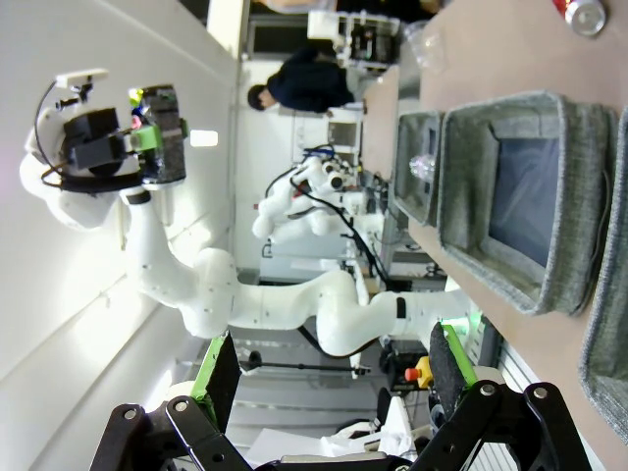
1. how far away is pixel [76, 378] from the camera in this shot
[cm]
177 cm
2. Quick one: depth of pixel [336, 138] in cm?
514 cm
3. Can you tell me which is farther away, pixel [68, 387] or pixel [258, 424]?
Pixel [258, 424]
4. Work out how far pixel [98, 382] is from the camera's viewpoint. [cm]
203 cm
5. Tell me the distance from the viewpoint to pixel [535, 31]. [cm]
36 cm
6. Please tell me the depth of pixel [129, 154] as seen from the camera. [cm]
34 cm
